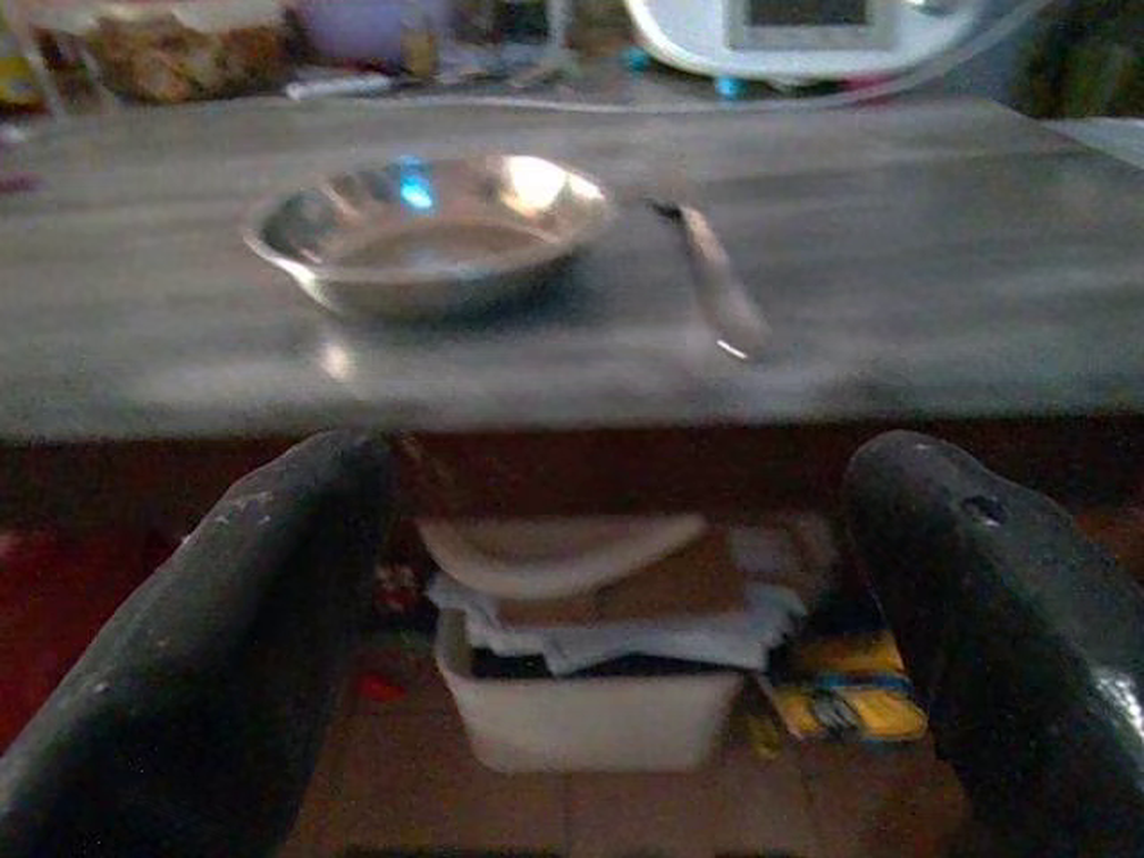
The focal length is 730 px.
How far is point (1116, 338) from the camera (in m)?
0.271
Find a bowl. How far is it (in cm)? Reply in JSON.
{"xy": [412, 236], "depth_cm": 33.1}
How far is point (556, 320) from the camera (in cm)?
28.1
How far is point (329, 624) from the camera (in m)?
0.079
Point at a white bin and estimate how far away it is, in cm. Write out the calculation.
Location: (662, 705)
Edge pixels: (448, 684), (716, 743)
Size in pixels = √((716 - 448)² + (743 - 684)²) = 274 px
Real size ≈ 32.4 cm
Depth = focal length × real size / size in pixels = 730 × 32.4 / 274 = 86.3 cm
